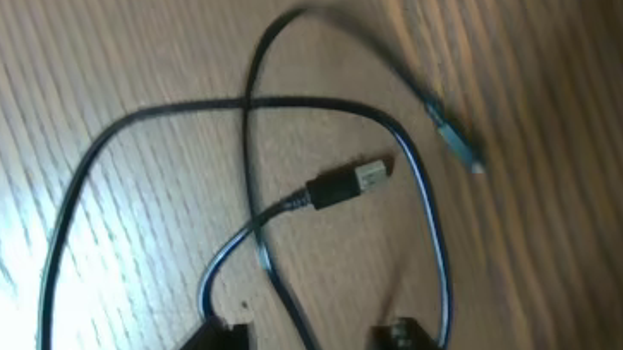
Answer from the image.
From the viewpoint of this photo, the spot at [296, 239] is 24cm away.
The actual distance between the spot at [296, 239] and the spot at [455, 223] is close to 7cm.
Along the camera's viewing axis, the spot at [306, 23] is 24cm out.
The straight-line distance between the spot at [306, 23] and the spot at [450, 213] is 10cm.
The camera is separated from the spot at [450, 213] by 24cm.
